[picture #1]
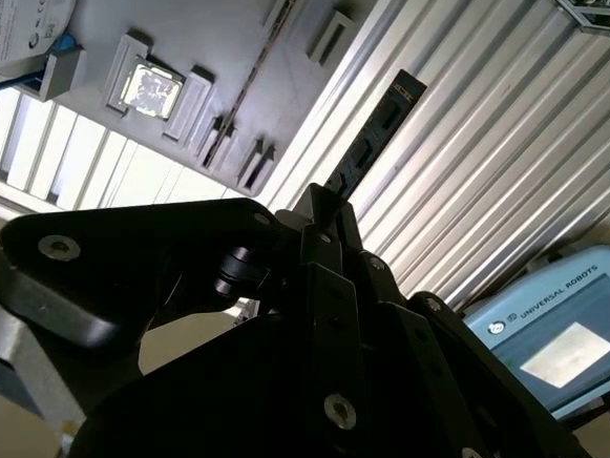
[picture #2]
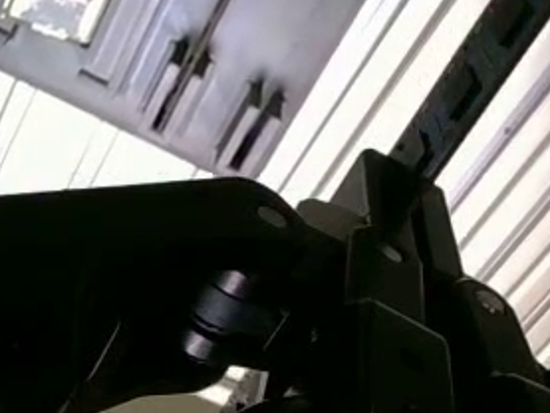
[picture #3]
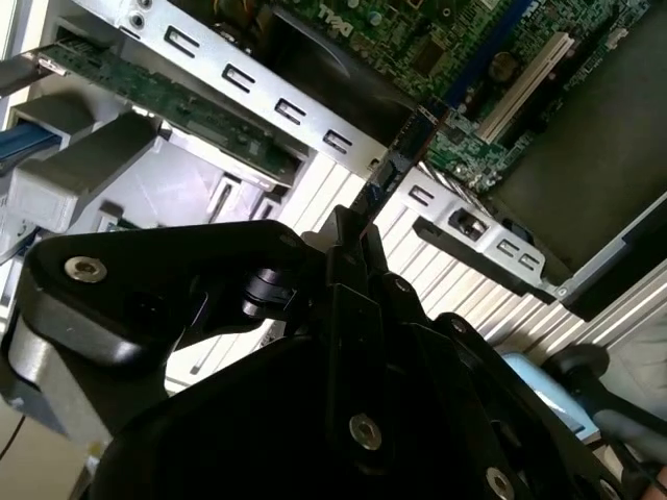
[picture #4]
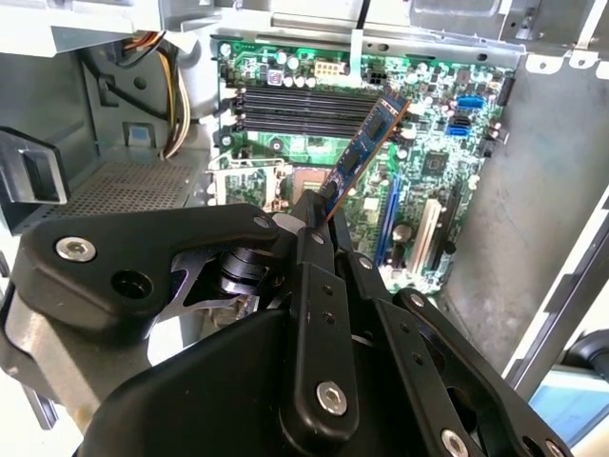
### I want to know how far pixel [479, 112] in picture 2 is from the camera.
5.5 inches.

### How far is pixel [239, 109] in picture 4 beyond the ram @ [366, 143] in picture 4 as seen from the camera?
6.7 inches.

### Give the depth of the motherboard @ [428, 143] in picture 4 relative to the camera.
13.3 inches.

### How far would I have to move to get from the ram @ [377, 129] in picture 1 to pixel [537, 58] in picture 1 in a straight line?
9.7 inches.

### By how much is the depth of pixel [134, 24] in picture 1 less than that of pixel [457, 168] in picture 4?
2.9 inches.

